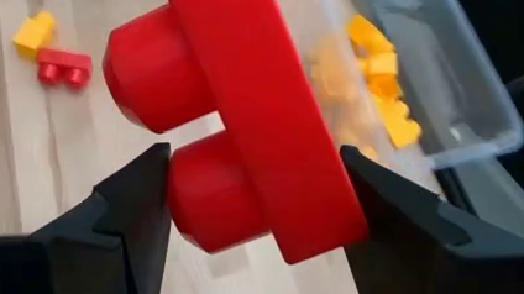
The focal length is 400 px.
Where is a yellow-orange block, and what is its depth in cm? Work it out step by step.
Location: (35, 35)
Endpoints: (18, 54), (51, 16)
Span in pixels = √((51 − 18)² + (54 − 16)²) = 50 px
Actual span ≈ 6.4 cm
Distance from the camera = focal length × actual span ÷ span in pixels = 400 × 6.4 ÷ 50 = 51.2 cm
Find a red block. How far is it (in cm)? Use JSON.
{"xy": [202, 58], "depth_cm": 7.9}
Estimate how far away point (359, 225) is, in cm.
8.3
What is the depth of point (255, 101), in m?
0.080
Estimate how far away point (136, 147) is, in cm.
49.9
